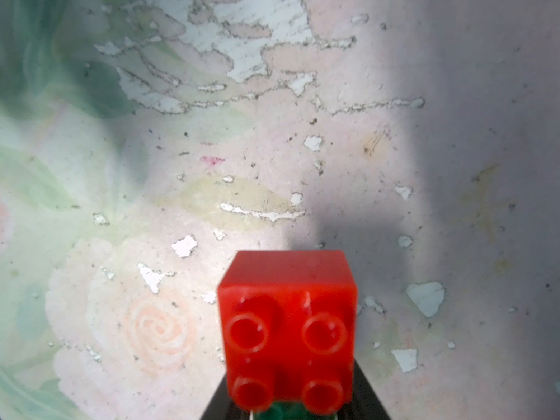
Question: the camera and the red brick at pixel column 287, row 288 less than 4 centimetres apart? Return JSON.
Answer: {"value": false}

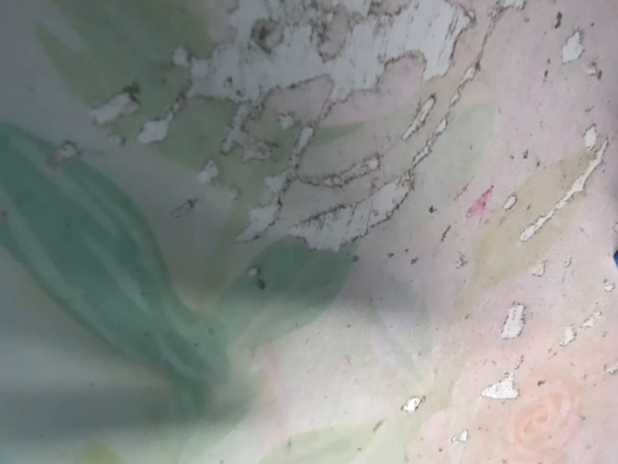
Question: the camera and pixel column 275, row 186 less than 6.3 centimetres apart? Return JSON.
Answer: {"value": false}

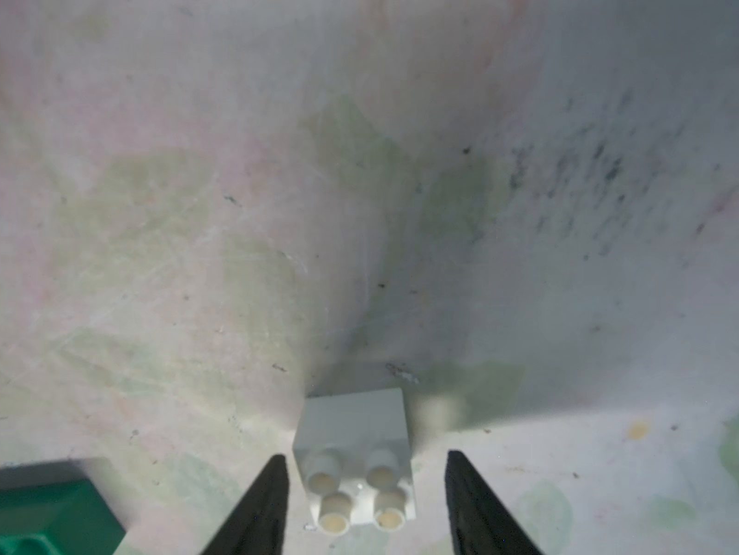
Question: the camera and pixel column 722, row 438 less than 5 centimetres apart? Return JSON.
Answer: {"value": false}

